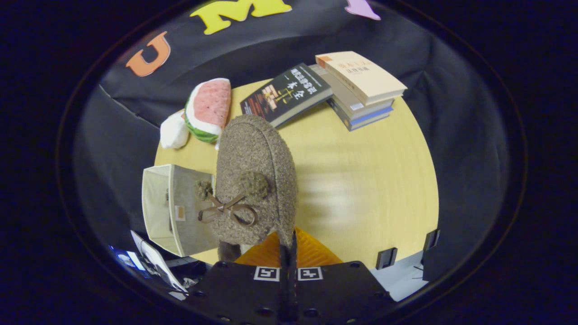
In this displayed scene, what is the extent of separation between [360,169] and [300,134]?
0.198 m

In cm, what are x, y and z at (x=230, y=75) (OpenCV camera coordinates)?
(-29.9, -48.6, 51.0)

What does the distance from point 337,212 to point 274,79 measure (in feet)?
1.543

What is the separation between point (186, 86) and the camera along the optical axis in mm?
482

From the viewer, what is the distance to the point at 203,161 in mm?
434

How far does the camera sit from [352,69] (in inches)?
10.48

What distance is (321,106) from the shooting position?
0.416m

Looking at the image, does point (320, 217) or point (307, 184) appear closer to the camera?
point (320, 217)

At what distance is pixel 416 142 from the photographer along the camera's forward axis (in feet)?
1.063

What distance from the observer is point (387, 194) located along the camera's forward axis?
0.307m

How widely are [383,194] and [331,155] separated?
18.0 cm

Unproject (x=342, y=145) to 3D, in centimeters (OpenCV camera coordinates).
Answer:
(13.3, -6.1, 37.1)

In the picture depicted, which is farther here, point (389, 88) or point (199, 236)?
point (199, 236)

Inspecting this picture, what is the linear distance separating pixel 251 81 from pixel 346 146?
22.67 inches

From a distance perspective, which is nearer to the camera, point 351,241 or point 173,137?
point 351,241

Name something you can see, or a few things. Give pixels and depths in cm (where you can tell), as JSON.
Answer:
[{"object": "small brown bow", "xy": [227, 211]}, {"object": "fuzzy brown shoe", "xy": [253, 181]}, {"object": "box", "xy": [165, 207]}, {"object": "dark book", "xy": [286, 93], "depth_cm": 34.6}, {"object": "plush watermelon slice", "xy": [208, 109], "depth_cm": 36.2}, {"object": "round wooden table", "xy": [361, 181], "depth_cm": 33.2}]

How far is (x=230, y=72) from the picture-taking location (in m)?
0.494

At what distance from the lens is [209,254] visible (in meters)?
0.328
